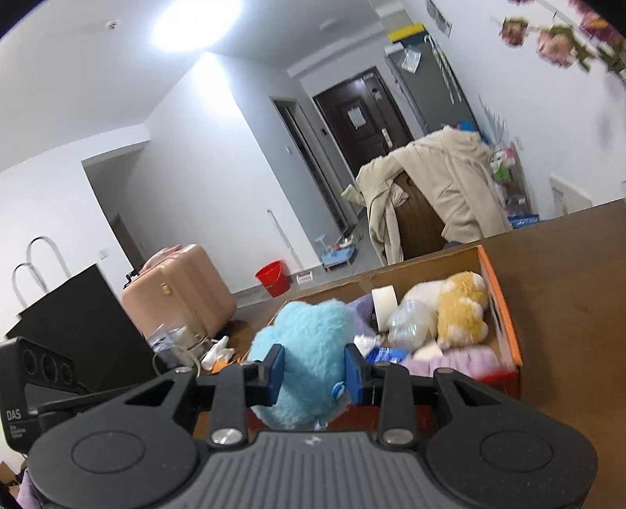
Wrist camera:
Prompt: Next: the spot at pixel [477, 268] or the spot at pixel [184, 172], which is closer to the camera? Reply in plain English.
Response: Should be the spot at pixel [477, 268].

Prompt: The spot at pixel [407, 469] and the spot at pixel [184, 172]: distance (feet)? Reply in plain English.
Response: That's roughly 11.5 feet.

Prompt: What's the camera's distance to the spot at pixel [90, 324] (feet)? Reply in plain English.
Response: The camera is 1.4 feet from the spot at pixel [90, 324].

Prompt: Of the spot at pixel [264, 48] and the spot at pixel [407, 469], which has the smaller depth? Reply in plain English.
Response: The spot at pixel [407, 469] is closest.

